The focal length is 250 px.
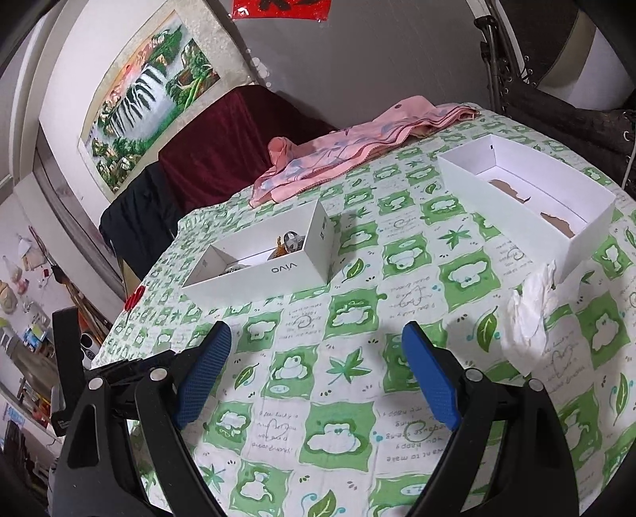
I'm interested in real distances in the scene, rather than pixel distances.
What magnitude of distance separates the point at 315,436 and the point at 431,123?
50.9 centimetres

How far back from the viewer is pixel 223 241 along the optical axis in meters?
0.336

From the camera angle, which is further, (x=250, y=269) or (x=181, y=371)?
(x=250, y=269)

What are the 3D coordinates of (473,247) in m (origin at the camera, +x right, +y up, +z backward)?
(0.129, 0.011, -0.171)

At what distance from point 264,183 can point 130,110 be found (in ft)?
2.788

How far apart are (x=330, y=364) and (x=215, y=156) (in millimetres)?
691

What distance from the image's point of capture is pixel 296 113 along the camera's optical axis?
2.235 ft

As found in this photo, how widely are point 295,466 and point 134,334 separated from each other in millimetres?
412

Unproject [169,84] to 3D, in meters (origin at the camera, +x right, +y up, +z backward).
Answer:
(-0.557, 0.669, -0.623)

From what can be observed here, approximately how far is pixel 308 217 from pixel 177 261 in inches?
16.10

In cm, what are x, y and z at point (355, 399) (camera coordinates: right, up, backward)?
(2.5, -8.6, -13.2)

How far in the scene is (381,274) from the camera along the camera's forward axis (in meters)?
0.203

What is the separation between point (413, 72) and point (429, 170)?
543mm

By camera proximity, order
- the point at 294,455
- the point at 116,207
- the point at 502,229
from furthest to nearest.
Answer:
the point at 116,207
the point at 502,229
the point at 294,455

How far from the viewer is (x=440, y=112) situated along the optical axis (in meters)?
0.426

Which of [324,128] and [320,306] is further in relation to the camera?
[324,128]

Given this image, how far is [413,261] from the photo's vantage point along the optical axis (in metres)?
0.194

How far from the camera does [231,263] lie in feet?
1.173

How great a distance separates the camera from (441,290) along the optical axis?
0.160m

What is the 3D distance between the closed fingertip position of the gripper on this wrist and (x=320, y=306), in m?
0.081

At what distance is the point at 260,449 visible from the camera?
0.417ft

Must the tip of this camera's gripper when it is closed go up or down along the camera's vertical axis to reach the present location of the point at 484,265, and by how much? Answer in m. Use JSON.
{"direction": "up", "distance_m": 0.033}

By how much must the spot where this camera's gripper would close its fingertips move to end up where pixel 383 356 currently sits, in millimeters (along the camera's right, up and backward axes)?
(43, -26, -17)

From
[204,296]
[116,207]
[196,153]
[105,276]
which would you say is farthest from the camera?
[105,276]

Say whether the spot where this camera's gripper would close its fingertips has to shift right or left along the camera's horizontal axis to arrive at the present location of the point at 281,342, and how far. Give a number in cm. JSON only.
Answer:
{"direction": "left", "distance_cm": 3.0}

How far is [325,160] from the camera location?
484 mm
